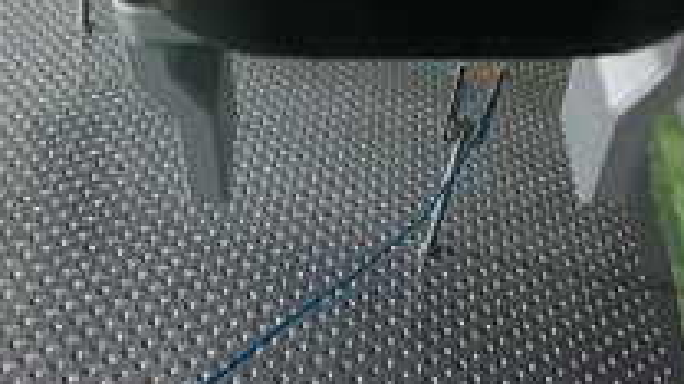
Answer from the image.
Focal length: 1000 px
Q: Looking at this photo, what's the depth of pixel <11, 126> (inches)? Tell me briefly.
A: The depth is 31.9 in.
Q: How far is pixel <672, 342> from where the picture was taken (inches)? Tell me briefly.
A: The camera is 29.4 in from pixel <672, 342>.
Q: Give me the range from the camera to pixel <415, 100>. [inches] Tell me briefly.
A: About 37.7 in from the camera.
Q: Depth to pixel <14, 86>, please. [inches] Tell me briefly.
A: It's roughly 33.8 in from the lens.
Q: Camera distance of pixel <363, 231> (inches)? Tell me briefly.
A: About 30.9 in from the camera.
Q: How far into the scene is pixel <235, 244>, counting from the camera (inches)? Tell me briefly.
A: The depth is 29.4 in.
